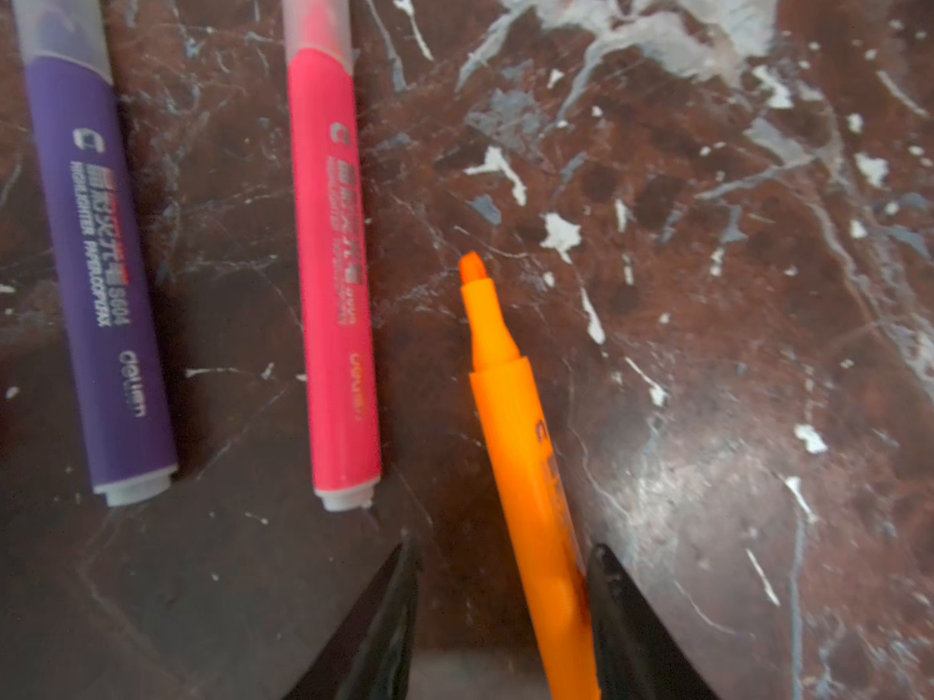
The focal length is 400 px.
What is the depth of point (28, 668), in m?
0.107
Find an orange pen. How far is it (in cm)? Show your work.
Pixel: (505, 392)
Edge pixels: (497, 485), (557, 470)
Apparent span = √((557 − 497)² + (485 − 470)²) = 62 px
Real span ≈ 1.5 cm
Distance from the camera = focal length × real span / apparent span = 400 × 1.5 / 62 = 9.7 cm
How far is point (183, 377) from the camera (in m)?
0.107
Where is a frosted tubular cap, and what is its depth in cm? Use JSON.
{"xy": [55, 9], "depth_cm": 9.7}
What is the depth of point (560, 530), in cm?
9.5
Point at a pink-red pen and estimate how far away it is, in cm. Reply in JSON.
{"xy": [318, 39], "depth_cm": 9.5}
